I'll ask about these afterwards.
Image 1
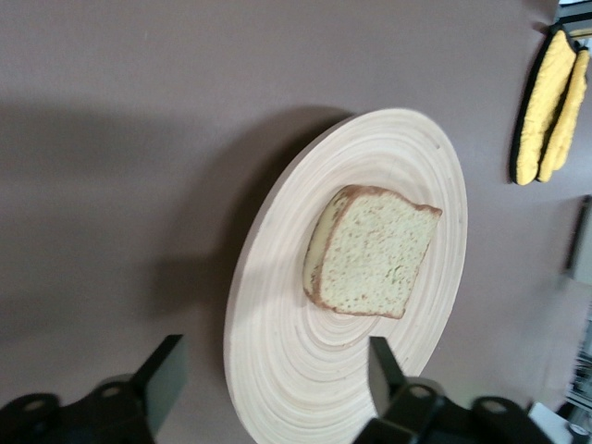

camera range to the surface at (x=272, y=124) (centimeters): 25.1
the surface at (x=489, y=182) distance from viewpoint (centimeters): 52.0
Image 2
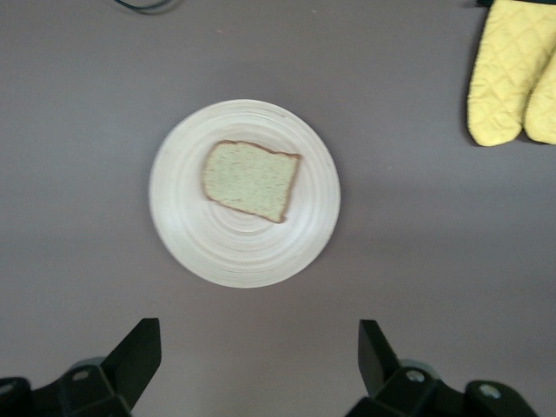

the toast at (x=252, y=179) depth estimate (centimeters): 53.7
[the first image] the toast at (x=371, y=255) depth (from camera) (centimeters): 29.9
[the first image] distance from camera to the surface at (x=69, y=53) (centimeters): 16.6
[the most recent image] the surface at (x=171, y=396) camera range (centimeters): 62.2
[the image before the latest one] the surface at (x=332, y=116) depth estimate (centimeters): 28.8
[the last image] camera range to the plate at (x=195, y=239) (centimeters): 55.9
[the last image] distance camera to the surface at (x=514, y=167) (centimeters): 57.9
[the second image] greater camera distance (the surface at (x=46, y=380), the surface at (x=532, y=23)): surface at (x=46, y=380)
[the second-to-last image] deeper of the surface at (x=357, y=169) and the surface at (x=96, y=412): surface at (x=357, y=169)
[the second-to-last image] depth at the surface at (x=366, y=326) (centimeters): 35.4
